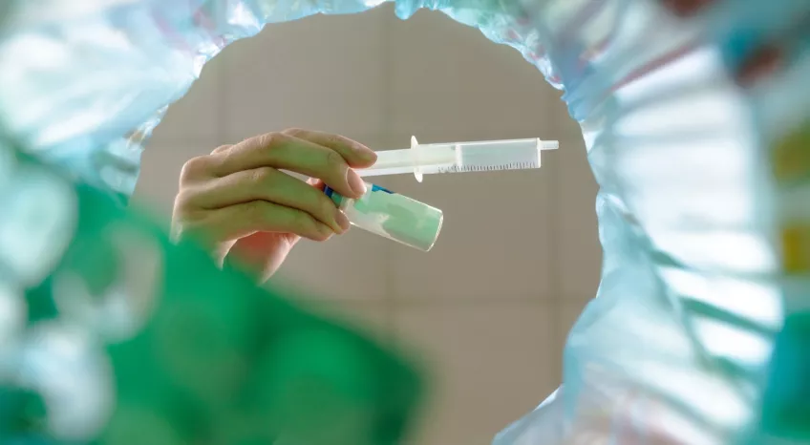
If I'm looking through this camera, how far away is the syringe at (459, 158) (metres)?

About 0.552 metres

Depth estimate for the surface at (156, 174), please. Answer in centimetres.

About 82.1 centimetres

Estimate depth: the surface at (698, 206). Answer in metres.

About 0.435 metres

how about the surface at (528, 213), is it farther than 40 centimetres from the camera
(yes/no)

Yes

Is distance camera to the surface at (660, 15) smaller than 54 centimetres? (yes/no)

Yes

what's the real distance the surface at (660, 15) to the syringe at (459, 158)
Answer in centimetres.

About 15.2 centimetres

